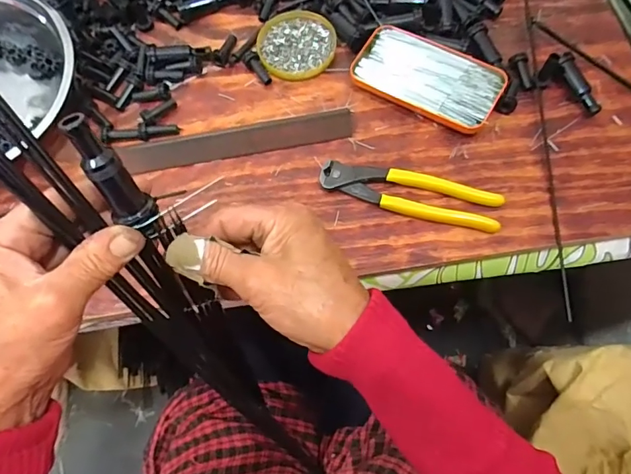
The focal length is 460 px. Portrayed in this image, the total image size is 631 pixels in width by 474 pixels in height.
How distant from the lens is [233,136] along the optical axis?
1.507ft

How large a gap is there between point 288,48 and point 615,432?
0.620m

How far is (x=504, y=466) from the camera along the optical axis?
0.827ft

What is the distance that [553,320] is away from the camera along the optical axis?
102.2cm

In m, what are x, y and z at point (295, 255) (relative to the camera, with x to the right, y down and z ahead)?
(-0.011, 0.010, 0.259)

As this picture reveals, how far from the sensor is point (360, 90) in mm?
483

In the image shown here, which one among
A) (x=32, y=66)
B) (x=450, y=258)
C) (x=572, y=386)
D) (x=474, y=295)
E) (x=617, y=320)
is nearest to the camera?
(x=450, y=258)

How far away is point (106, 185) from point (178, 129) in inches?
10.14

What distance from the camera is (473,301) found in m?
1.113

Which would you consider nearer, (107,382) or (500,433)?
(500,433)

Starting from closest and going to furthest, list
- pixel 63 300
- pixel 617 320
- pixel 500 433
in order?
pixel 63 300 → pixel 500 433 → pixel 617 320

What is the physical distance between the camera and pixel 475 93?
457 millimetres

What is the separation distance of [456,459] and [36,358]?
23.2 centimetres

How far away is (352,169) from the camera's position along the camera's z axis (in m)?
0.439

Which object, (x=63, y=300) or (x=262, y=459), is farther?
(x=262, y=459)

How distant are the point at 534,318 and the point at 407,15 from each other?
2.555ft

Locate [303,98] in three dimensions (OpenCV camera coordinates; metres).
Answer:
(-0.013, -0.145, 0.487)

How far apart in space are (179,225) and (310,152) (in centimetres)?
22.0

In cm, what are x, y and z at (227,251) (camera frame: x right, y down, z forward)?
(-5.2, 0.9, 27.3)

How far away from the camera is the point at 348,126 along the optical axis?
0.462 meters

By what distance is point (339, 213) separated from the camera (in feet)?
1.433

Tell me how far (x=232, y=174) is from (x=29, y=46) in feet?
0.911

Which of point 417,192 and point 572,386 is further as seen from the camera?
point 572,386
